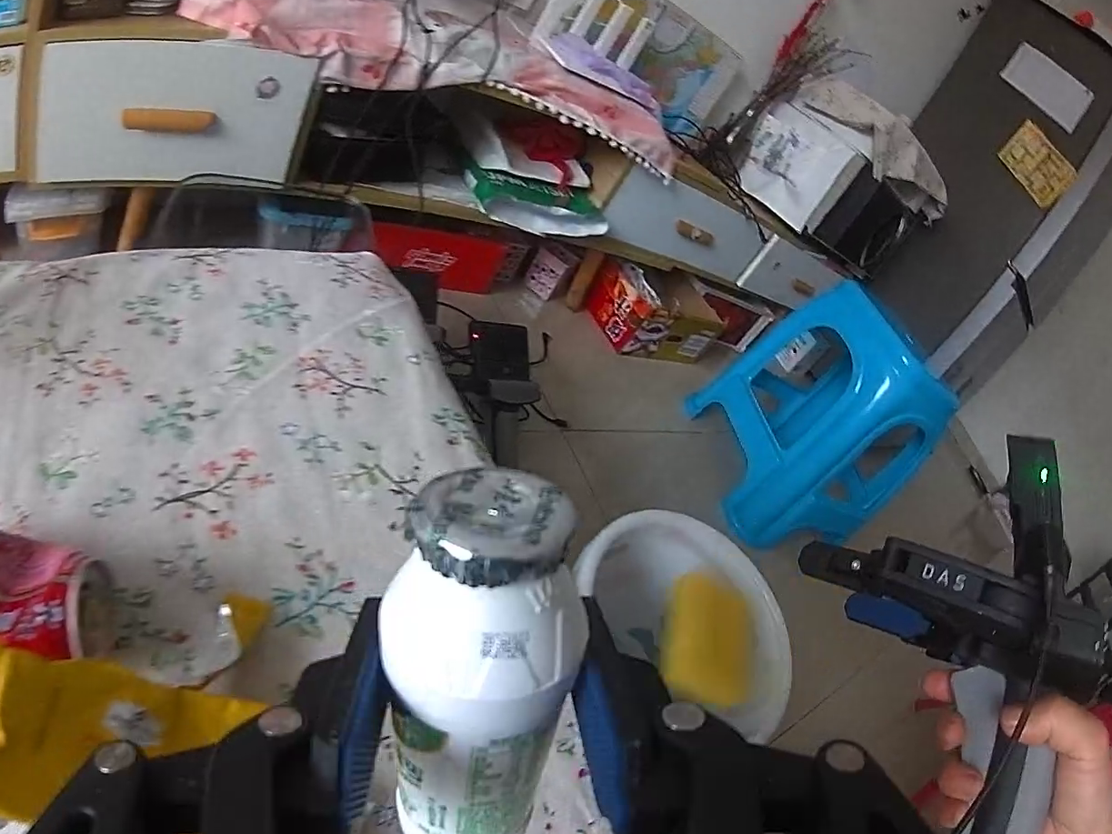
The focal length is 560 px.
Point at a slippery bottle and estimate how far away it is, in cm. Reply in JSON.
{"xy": [474, 674], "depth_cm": 8.7}
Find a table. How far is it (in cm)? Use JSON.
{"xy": [152, 376], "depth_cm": 27.2}
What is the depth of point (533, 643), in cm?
8.9
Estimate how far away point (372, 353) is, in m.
0.35
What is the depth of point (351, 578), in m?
0.26
